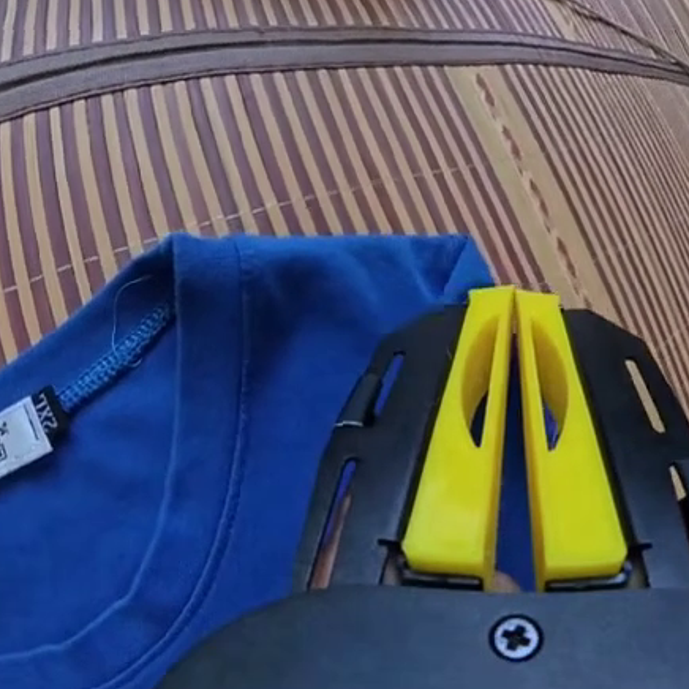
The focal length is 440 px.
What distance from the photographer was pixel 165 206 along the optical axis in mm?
216

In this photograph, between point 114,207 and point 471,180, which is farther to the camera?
point 471,180

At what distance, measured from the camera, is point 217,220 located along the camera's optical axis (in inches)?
8.81

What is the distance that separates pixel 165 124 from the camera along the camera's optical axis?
8.71 inches

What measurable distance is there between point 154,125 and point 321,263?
12.2cm

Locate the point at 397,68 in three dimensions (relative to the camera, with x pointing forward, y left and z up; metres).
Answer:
(0.275, -0.026, 0.191)

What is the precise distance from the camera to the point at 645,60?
1.341 ft

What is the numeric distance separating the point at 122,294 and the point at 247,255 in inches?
2.42

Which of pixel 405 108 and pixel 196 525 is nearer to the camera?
pixel 196 525

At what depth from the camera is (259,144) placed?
238 mm

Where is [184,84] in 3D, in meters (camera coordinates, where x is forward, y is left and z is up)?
(0.228, 0.102, 0.140)

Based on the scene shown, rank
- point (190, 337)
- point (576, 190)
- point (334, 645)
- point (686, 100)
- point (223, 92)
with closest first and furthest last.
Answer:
point (334, 645) < point (190, 337) < point (223, 92) < point (576, 190) < point (686, 100)

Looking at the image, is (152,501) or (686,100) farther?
(686,100)

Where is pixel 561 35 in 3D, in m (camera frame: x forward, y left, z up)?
(0.346, -0.200, 0.320)

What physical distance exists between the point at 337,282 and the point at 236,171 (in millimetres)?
83

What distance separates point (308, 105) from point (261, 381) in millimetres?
163

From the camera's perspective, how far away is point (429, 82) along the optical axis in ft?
0.923

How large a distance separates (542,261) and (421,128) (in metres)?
0.126

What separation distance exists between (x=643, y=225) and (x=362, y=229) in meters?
0.277

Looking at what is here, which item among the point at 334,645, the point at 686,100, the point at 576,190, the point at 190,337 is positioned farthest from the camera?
the point at 686,100

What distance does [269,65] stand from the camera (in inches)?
9.72

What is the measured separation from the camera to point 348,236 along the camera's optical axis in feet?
0.735

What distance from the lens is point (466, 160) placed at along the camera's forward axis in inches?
10.99
